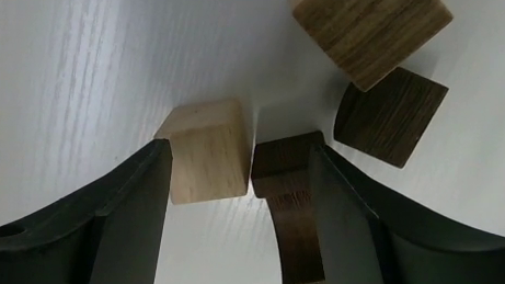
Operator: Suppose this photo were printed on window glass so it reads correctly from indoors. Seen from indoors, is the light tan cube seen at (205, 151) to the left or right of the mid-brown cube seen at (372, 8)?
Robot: left
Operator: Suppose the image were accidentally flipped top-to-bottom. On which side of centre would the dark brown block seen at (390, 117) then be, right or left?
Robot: right
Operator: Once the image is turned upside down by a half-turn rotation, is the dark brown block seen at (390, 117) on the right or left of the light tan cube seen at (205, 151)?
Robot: left
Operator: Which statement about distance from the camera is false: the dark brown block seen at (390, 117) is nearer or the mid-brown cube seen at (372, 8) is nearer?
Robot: the dark brown block is nearer
